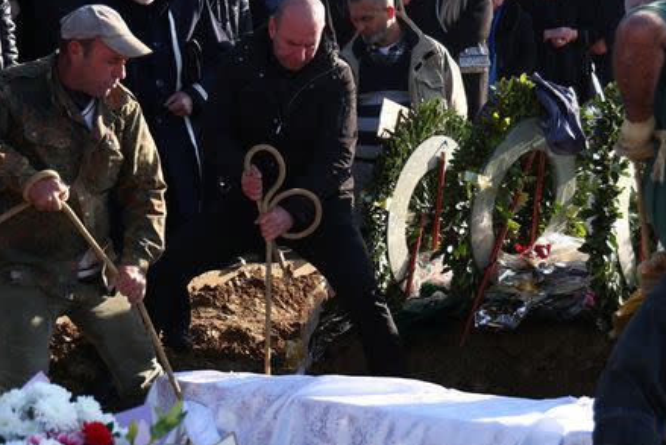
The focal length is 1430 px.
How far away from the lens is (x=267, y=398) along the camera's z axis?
5.63m

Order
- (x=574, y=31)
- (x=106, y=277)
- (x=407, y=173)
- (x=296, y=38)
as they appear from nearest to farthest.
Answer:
(x=106, y=277) → (x=296, y=38) → (x=407, y=173) → (x=574, y=31)

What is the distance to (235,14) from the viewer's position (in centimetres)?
910

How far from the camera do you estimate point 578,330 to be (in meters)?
7.75

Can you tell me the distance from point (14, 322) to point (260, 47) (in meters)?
2.04

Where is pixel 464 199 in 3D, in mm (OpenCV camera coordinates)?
(765, -132, 8268)

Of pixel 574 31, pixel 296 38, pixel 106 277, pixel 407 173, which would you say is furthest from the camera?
pixel 574 31

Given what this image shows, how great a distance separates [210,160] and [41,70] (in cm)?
153

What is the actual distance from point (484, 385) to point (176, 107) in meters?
2.28

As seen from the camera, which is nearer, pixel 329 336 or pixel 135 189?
pixel 135 189

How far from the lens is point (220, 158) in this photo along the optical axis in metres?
6.98

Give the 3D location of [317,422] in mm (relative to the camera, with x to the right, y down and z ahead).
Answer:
(-58, 762, 5433)

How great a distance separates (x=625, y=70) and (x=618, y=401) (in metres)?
0.99

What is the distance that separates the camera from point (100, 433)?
3189 mm

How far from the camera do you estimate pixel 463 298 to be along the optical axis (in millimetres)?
8055

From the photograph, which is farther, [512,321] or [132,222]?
[512,321]

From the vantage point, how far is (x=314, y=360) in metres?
7.90

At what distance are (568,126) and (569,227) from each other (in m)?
0.69

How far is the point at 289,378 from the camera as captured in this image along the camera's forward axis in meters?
5.74

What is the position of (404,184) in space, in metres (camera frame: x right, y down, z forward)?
(0.40, -0.21, 8.06)

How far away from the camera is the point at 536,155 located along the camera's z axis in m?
8.21

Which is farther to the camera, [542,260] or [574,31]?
[574,31]

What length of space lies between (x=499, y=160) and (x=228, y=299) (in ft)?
5.91
